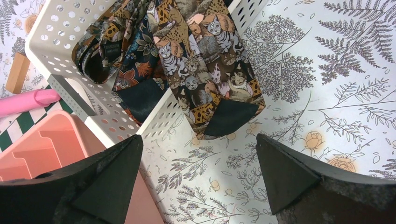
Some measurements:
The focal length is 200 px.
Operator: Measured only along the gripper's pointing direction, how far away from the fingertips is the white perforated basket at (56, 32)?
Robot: 177 millimeters.
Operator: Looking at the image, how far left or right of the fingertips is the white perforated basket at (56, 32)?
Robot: Left 194 millimeters.
